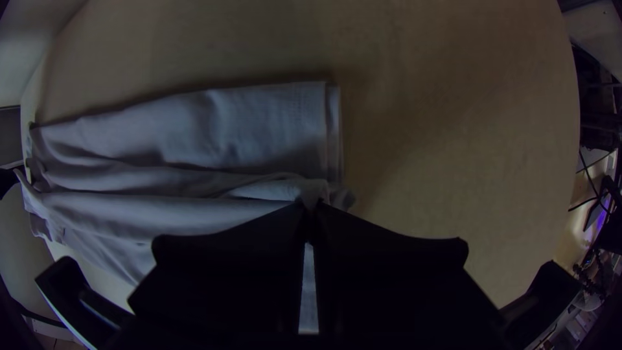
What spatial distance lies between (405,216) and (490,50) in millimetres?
139

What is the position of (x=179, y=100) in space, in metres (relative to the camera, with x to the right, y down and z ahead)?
(-0.075, -0.027, 0.111)

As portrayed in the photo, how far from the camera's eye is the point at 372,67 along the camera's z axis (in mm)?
123

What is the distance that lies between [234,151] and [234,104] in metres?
0.03

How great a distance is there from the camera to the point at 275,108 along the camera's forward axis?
0.349ft

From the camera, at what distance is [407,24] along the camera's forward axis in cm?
11.7

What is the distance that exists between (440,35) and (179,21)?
0.18m

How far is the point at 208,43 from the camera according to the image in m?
0.13

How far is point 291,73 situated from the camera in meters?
0.13

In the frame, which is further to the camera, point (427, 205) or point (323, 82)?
point (427, 205)

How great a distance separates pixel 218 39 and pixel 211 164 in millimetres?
82

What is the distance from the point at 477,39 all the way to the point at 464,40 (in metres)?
0.01

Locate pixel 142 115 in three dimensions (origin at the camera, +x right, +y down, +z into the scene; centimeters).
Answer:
(-10.9, -2.1, 11.4)

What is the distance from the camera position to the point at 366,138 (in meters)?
0.13

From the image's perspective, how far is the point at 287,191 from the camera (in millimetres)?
102

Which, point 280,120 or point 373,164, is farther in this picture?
point 373,164

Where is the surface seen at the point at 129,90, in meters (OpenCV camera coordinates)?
(-0.150, -0.048, 0.135)

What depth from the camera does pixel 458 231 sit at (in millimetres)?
135

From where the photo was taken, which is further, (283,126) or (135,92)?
(135,92)

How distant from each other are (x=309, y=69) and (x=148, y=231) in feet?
0.52

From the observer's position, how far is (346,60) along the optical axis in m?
0.12
